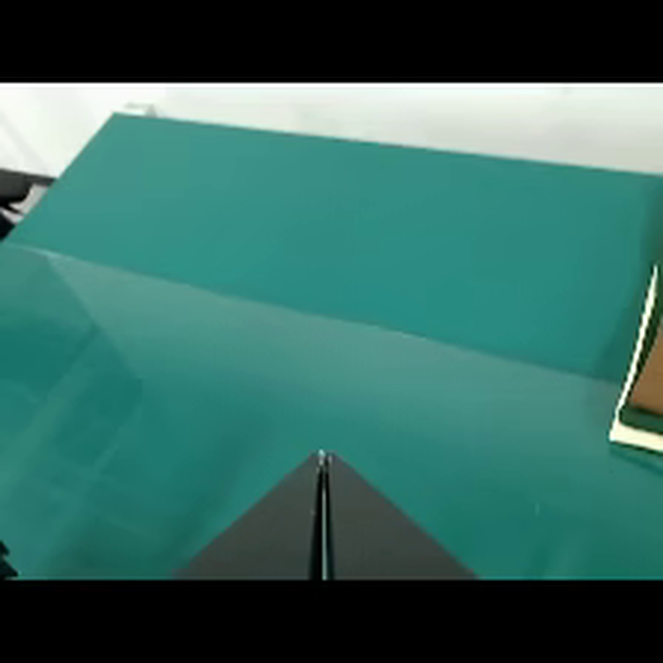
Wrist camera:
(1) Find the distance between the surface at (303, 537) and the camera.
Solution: 0.124m
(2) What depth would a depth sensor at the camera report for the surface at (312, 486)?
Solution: 0.144m
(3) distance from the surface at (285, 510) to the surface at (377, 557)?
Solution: 0.025m
